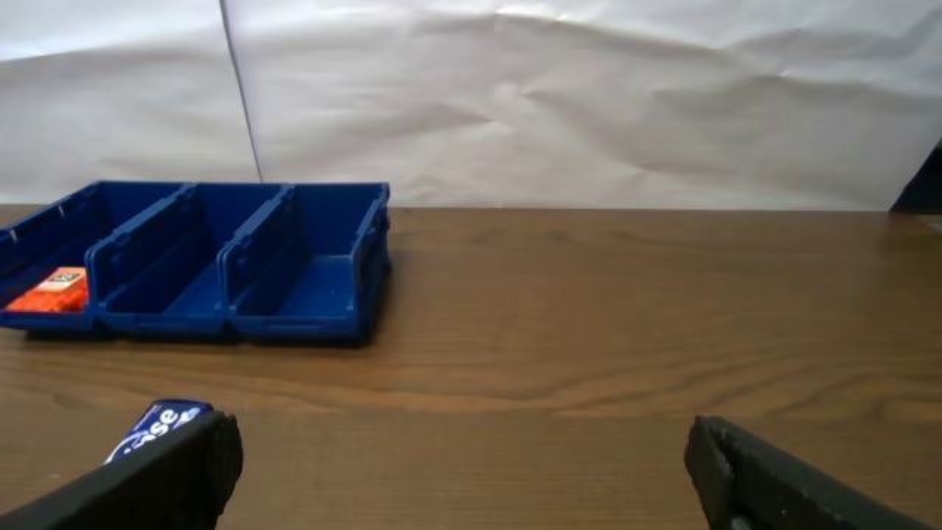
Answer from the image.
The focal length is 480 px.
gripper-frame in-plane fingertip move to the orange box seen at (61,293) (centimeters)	left: 33.7, then down: 12.8
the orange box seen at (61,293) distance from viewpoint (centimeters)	38.9
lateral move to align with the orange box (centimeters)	left: 33.7
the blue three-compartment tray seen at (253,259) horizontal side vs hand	left
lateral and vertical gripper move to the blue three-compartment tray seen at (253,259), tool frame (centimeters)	left: 17.5, then down: 10.0
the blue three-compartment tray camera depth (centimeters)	38.0
